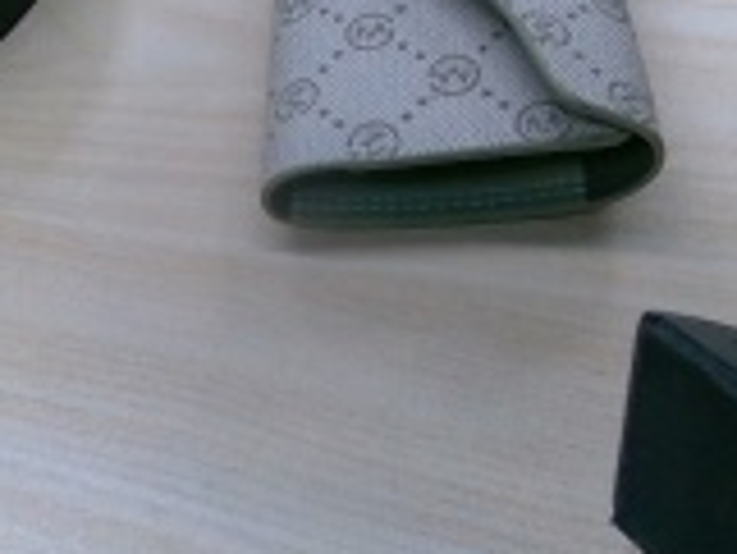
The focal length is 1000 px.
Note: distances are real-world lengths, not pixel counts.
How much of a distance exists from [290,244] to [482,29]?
50 mm

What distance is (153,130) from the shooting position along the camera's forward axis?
0.20m

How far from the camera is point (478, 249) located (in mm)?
180

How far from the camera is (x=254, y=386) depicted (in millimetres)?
165

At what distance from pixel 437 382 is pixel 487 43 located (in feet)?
0.19

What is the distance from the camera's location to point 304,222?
0.588ft

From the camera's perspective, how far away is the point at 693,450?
0.09 meters

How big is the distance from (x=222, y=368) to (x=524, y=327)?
5.0 cm

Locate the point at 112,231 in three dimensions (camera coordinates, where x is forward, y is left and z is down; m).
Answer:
(0.186, 0.049, -0.009)

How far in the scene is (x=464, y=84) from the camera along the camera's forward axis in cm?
17.4

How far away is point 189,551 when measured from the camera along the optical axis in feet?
0.49

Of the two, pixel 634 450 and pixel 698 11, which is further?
pixel 698 11

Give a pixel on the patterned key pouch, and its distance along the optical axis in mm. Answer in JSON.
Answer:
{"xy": [464, 2], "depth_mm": 182}

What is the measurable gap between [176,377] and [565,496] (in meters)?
0.06

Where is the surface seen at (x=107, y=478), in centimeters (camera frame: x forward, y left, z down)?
(15.6, 4.2, 3.3)

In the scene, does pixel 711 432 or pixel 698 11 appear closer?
pixel 711 432

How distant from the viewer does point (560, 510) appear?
15.2cm

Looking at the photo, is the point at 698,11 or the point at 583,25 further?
the point at 698,11
